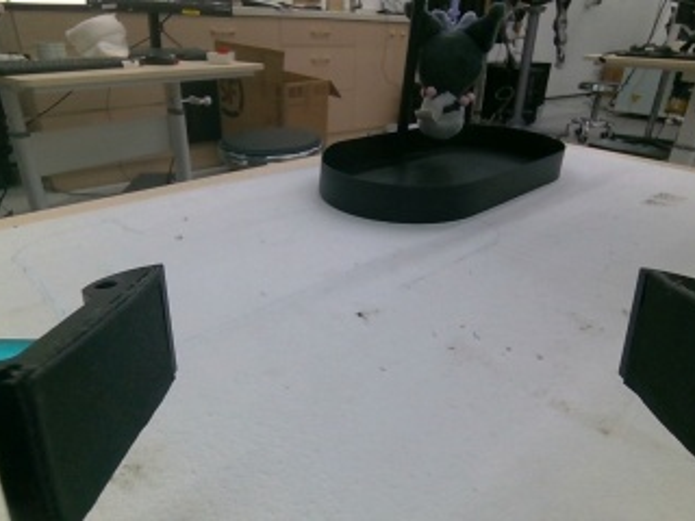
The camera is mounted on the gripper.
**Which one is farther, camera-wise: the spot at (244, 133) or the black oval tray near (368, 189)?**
The spot at (244, 133).

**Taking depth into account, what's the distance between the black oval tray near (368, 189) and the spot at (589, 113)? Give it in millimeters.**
Roughly 4393 millimeters.

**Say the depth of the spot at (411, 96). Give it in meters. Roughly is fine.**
Roughly 0.48 meters.

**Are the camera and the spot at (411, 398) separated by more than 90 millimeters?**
Yes.

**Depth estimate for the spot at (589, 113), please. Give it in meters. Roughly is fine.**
Roughly 4.04 meters.

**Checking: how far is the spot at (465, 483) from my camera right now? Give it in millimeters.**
Roughly 160 millimeters.

